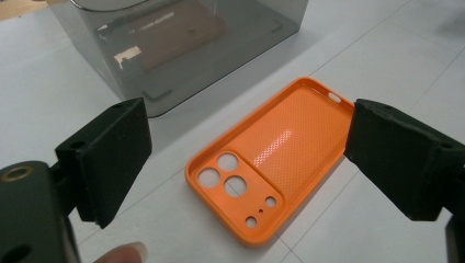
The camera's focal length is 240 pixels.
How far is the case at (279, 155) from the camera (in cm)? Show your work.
Actual size ≈ 7.7 cm
Edges: (245, 117), (312, 191)
Apparent size = √((312 − 245)² + (191 − 117)²) = 100 px
Distance from the camera = focal length × actual size / apparent size = 240 × 7.7 / 100 = 18.5 cm
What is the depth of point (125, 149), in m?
0.081
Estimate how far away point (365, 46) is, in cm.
27.6
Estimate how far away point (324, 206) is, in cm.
16.7
